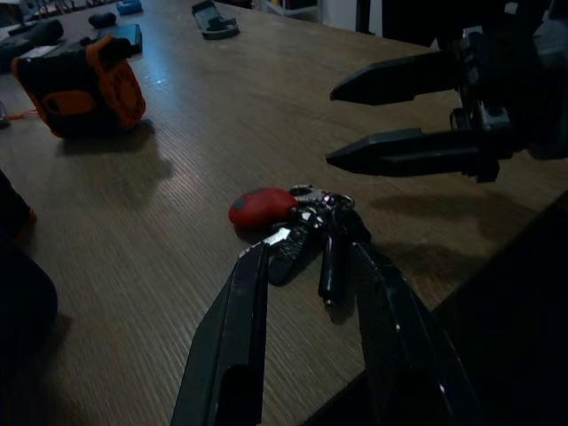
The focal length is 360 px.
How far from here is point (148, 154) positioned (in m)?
0.343

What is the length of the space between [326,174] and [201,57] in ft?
1.239

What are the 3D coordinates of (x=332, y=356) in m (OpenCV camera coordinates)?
(0.024, 0.070, 0.176)

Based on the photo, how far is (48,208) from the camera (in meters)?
0.295

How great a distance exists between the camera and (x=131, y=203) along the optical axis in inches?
11.30

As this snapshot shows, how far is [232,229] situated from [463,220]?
0.156 meters

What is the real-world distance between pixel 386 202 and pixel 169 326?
0.165 meters

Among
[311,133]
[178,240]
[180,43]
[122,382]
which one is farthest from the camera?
[180,43]

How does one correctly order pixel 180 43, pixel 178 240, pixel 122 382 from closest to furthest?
pixel 122 382, pixel 178 240, pixel 180 43

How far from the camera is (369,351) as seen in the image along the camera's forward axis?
0.088 meters

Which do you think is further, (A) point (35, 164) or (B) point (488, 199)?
(A) point (35, 164)

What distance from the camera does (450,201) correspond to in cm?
25.0

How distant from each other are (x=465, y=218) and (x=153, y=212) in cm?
22.5

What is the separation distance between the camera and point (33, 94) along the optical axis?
1.100ft

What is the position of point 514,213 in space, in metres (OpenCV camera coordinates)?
(0.153, -0.001, 0.237)

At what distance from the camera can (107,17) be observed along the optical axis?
2.574ft

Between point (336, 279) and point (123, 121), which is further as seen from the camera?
point (123, 121)

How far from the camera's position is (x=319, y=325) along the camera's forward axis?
0.190m

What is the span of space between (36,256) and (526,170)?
14.38 inches

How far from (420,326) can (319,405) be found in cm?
10.6

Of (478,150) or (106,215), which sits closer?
(478,150)

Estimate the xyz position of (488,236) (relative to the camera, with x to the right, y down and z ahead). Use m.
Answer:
(0.128, 0.014, 0.224)

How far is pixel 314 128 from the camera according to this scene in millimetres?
346
